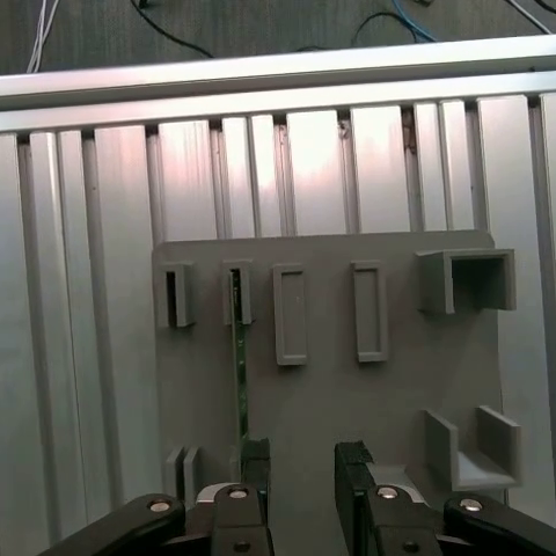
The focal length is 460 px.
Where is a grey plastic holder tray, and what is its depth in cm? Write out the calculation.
Pixel: (372, 333)
Edges: (159, 401), (499, 389)
Size in the image = √((499 - 159)² + (401 - 389)²) = 340 px
Physical size ≈ 20.5 cm
Depth = focal length × physical size / size in the image = 460 × 20.5 / 340 = 27.7 cm
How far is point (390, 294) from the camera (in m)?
0.28
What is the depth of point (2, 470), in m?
0.28
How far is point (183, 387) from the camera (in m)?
0.27
